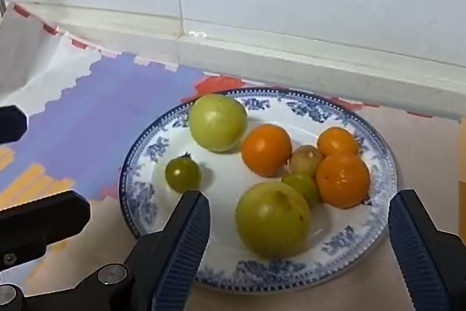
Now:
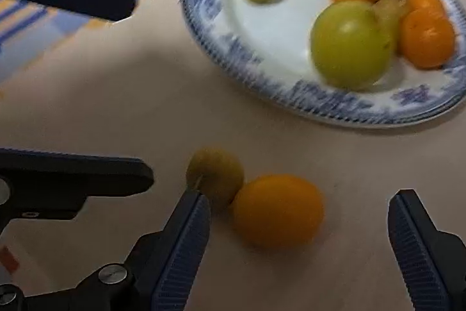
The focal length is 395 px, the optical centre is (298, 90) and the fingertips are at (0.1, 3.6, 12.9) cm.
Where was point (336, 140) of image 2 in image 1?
[283, 306]
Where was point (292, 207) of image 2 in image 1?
out of view
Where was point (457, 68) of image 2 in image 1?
[377, 196]
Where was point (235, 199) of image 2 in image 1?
out of view
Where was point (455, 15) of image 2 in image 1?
[367, 139]
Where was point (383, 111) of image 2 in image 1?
[317, 267]
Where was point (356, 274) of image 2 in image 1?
out of view
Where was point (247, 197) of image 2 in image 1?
out of view
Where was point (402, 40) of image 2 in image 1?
[319, 190]
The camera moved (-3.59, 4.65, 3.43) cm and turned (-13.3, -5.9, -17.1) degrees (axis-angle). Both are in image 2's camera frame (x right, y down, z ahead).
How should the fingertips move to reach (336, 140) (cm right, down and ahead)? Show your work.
In image 1: (283, 306)
Lens distortion: too large to triangulate
Depth by eye ~ 21.0 cm
Right of the camera = (x - centre x) * depth / focal length = (336 - 298) * 21.0 / 395 = 2.0 cm
Down from the camera = (y - centre y) * depth / focal length = (140 - 90) * 21.0 / 395 = 2.7 cm
Offset = (right, down, depth) - fingertips = (2.0, 2.7, 21.0) - (0.1, 3.6, 12.9) = (1.9, -0.9, 8.1) cm
Would the fingertips close on that exact spot? no
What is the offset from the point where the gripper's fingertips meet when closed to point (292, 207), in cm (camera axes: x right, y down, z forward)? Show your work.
In image 1: out of view, so can't triangulate
Depth by eye ~ 15.1 cm
Right of the camera = (x - centre x) * depth / focal length = (292 - 298) * 15.1 / 395 = -0.2 cm
Down from the camera = (y - centre y) * depth / focal length = (207 - 90) * 15.1 / 395 = 4.5 cm
Offset = (right, down, depth) - fingertips = (-0.2, 4.5, 15.1) - (0.1, 3.6, 12.9) = (-0.3, 0.9, 2.2) cm
Would the fingertips close on that exact spot? no
